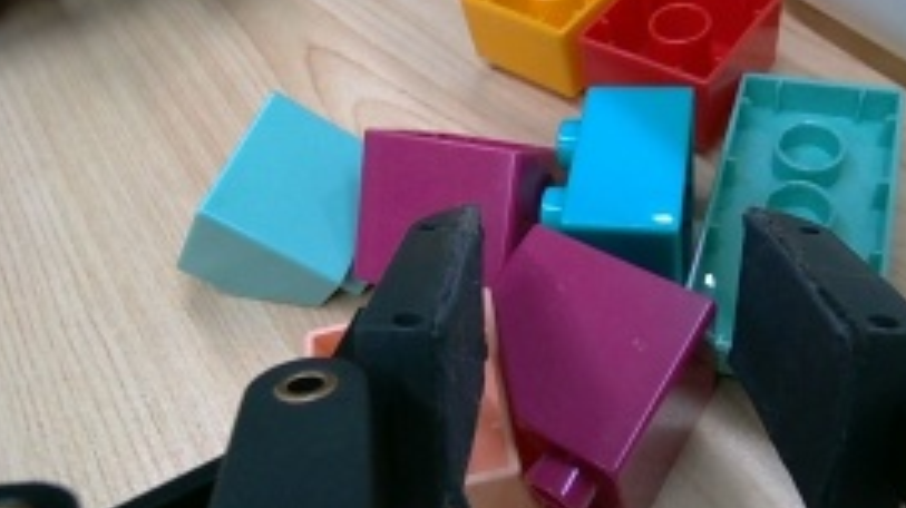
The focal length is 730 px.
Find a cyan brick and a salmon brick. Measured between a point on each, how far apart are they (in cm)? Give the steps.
Cyan brick: at (623, 178), depth: about 11.9 cm
Salmon brick: at (493, 466), depth: about 9.7 cm
Difference in the image plane: about 4.5 cm
Depth difference = 11.9 - 9.7 = 2.2 cm
Total distance = sqrt(difference in the image plane^2 + depth difference^2) = sqrt(4.5^2 + 2.2^2) = 5.0 cm
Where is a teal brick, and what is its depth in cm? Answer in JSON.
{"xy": [807, 168], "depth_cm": 13.7}
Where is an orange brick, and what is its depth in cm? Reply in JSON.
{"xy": [549, 1], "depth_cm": 16.4}
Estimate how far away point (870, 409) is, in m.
0.072
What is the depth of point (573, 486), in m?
0.096
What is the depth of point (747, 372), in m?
0.096
